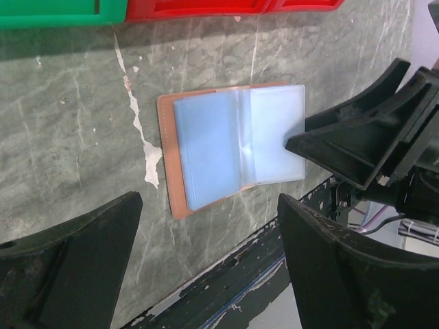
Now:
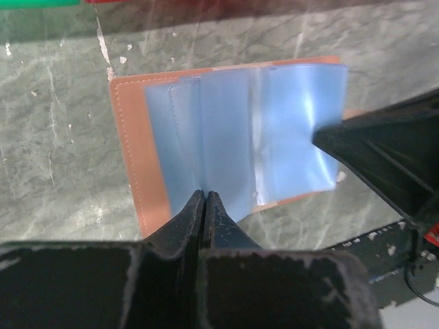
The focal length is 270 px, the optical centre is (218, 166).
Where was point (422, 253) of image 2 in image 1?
[339, 203]
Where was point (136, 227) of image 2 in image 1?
[152, 217]
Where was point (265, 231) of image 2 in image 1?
[244, 204]
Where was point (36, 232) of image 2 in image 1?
hidden
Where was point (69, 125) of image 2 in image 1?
[94, 129]
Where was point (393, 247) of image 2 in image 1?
[322, 202]
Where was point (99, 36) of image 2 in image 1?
[116, 49]
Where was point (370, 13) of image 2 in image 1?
[292, 33]
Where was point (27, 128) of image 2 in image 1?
[56, 135]
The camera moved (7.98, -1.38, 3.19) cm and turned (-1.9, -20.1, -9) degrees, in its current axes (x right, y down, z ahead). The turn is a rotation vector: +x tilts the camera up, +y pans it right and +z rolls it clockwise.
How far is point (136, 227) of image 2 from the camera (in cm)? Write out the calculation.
In image 1: (152, 217)
Lens distortion: small
Without the rotation = (152, 217) rotated by (1.9, 20.1, 9) degrees = (242, 203)
Parallax in x = 242 - 136 = 106 px
Pixels from centre = 242 - 218 = 24 px
Depth = (focal length * move right - pixels from centre * move ahead) / parallax = (270 * 7.98 - 24 * 3.19) / 106 = (2154.6 - 76.56) / 106 = 2078.04 / 106 = 19.6 cm
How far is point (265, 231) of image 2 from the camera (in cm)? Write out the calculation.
In image 1: (244, 204)
Lens distortion: small
Without the rotation = (244, 204) rotated by (1.9, 20.1, 9) degrees = (340, 210)
Parallax in x = 340 - 265 = 75 px
Pixels from centre = 340 - 218 = 122 px
Depth = (focal length * move right - pixels from centre * move ahead) / parallax = (270 * 7.98 - 122 * 3.19) / 75 = (2154.6 - 389.18) / 75 = 1765.42 / 75 = 23.5 cm
